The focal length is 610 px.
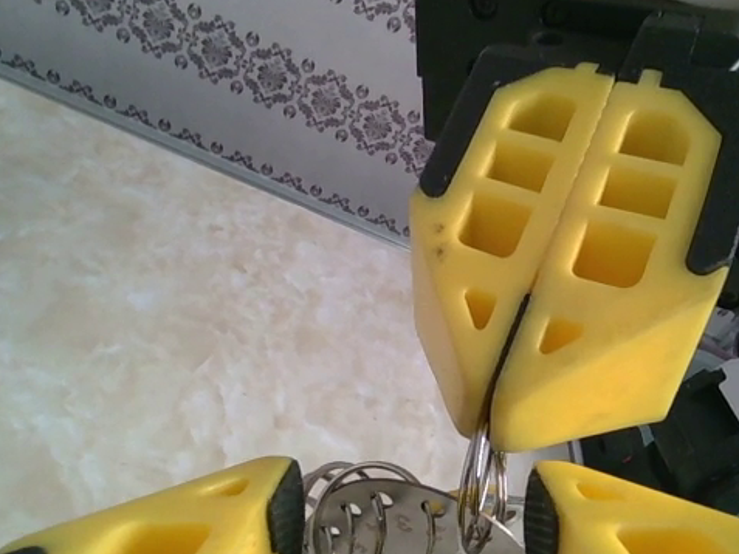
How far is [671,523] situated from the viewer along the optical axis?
7.0 cm

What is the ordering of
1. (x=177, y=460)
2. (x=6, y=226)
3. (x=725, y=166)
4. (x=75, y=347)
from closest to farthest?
(x=725, y=166)
(x=177, y=460)
(x=75, y=347)
(x=6, y=226)

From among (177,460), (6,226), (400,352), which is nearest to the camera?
(177,460)

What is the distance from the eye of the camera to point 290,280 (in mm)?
537

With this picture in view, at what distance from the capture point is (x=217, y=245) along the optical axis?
53.0 cm

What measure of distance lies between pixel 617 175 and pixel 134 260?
446 mm

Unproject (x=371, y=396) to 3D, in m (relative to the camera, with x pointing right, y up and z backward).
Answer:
(0.002, -0.094, -0.482)

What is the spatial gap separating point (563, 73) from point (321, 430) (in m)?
0.37

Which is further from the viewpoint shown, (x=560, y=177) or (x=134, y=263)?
(x=134, y=263)

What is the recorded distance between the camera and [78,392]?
391mm

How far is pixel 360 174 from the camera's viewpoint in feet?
2.26

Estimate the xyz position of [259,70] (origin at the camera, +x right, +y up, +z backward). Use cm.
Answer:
(-11.1, 21.1, -62.6)

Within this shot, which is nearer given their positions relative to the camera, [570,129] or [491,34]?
[570,129]

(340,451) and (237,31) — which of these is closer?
(340,451)

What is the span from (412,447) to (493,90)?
38.9 centimetres

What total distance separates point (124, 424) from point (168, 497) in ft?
1.12

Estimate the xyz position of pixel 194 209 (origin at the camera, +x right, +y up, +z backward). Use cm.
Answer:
(-15.4, 6.0, -55.1)

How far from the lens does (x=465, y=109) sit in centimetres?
10.9

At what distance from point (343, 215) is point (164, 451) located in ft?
1.20

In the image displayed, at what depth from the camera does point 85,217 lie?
0.49 metres

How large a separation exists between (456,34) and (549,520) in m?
0.10

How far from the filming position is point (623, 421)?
0.324 ft

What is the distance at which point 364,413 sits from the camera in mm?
468
